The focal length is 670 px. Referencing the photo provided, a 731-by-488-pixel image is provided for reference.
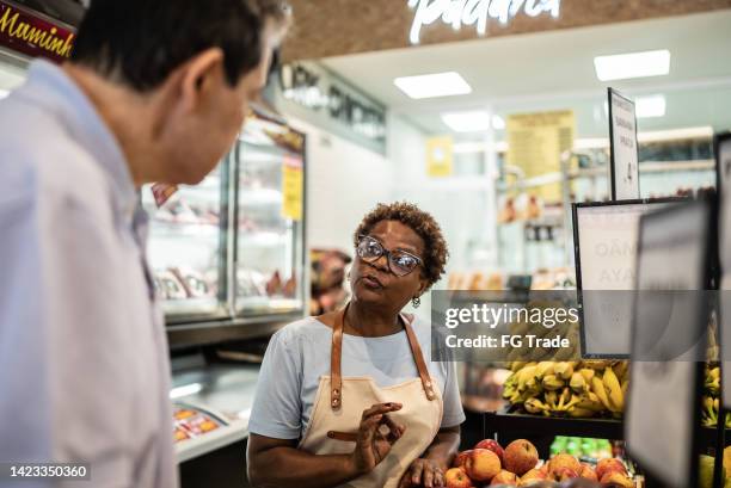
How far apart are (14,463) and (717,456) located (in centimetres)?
134

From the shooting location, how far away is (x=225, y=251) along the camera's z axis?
4395 millimetres

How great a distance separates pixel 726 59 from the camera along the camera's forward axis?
6793 millimetres

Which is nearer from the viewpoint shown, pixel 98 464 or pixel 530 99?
pixel 98 464

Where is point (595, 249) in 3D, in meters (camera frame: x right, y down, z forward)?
(0.67, 0.02, 1.97)

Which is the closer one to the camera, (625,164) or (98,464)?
(98,464)

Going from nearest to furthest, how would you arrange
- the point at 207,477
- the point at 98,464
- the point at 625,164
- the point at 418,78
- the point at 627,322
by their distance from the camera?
the point at 98,464, the point at 627,322, the point at 625,164, the point at 207,477, the point at 418,78

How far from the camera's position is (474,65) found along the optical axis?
275 inches

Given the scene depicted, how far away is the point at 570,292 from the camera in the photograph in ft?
7.21

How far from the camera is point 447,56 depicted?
668cm

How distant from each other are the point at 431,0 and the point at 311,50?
164cm

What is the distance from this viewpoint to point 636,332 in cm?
105

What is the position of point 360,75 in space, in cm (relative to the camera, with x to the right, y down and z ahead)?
(-6, -185, 741)

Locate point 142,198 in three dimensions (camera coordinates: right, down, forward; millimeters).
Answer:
(-1216, -248, 3678)

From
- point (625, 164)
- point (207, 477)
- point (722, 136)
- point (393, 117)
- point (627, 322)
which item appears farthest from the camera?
point (393, 117)

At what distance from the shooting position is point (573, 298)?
2.18 metres

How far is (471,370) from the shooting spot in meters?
5.41

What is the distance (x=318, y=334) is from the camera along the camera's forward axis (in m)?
2.20

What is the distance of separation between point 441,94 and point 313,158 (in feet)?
6.73

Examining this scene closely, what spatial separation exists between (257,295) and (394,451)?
2.69 meters

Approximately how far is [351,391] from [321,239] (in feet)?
16.2

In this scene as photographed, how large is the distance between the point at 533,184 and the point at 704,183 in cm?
177

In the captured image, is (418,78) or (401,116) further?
(401,116)
